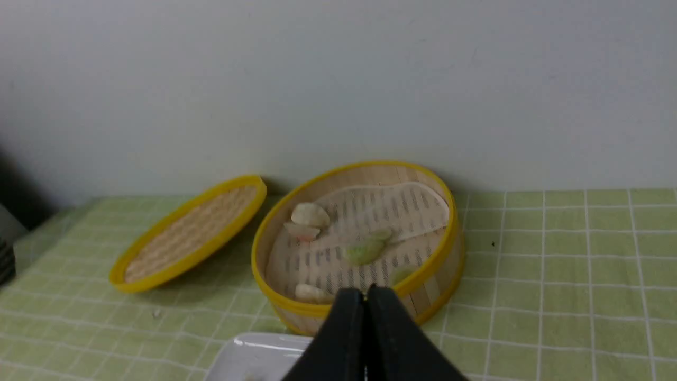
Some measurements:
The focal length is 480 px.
**Question:** how much further is point (196, 234) than point (479, 53) from the cam
[mm]
**Answer:** Close to 210 millimeters.

**Question:** Say the depth of the basket. [mm]
**Answer:** Roughly 524 millimeters from the viewpoint.

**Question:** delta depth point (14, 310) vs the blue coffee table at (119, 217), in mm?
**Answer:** I don't see any blue coffee table in this image.

**Question:** Checking: how far is point (554, 33) from my camera right now, in mm?
**Answer:** Approximately 486 millimeters.

